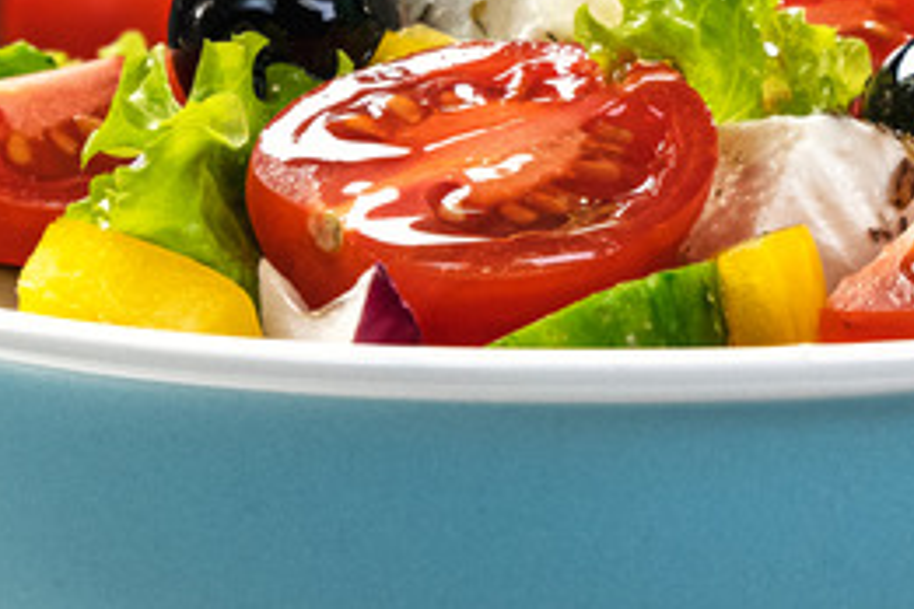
1. Please tell me the depth of the red tomato located at (485, 183) as seen from the camera.
Depth: 20.8 inches.
2. Please estimate the real-world length of the red tomato located at (485, 183), taking its longest visible dimension.
It comes to about 2.3 inches.
